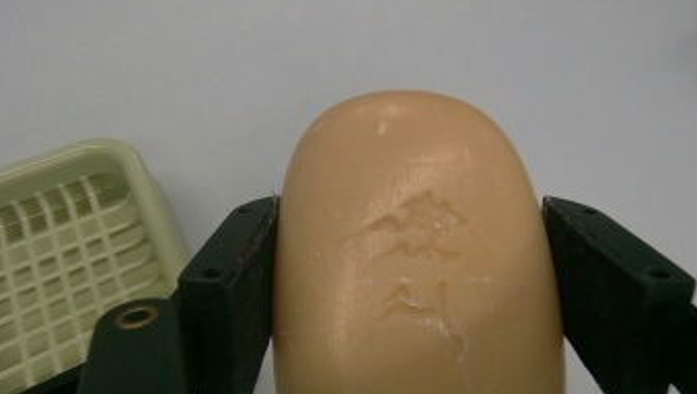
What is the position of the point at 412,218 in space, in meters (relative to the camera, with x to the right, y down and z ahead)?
(0.012, 0.004, 0.081)

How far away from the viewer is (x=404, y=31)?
287 mm

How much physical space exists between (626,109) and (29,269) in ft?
1.022

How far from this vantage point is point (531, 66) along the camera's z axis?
10.87 inches

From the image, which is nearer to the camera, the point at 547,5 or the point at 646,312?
the point at 646,312

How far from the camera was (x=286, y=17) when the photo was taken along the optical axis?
0.287 m

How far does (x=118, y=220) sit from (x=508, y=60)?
236 mm

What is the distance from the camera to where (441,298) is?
0.075 metres

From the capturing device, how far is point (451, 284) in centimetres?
7.6

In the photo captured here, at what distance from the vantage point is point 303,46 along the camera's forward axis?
0.899 feet

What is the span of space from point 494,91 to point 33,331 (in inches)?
9.83

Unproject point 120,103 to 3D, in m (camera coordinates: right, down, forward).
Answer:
(-0.121, -0.050, 0.242)

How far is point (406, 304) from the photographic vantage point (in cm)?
7.5

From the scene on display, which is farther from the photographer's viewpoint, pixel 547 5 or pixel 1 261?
pixel 547 5

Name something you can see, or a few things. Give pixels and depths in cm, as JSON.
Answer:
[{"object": "pale green plastic soap dish", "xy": [42, 255], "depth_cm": 17.8}]

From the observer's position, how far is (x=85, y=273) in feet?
0.573

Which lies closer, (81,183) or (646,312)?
(646,312)

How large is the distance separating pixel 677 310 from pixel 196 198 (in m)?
0.192
